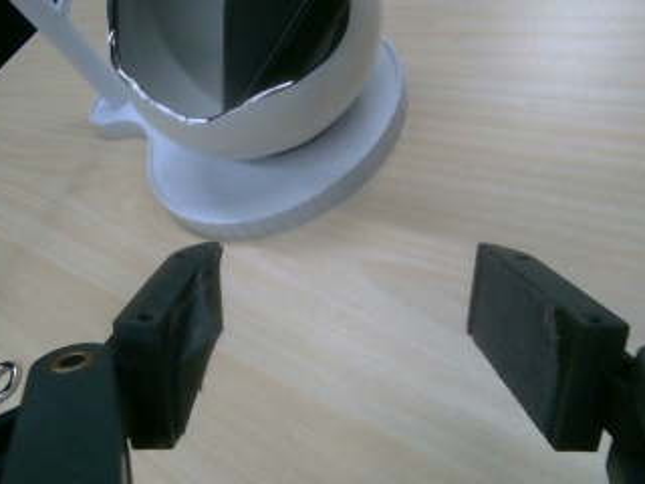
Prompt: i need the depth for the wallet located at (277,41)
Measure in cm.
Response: The depth is 18.0 centimeters.

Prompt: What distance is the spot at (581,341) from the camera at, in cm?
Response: Estimated at 7.0 centimeters.

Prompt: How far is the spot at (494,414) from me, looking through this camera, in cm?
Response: The depth is 16.5 centimeters.

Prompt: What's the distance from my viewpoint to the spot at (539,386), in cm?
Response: The depth is 8.0 centimeters.

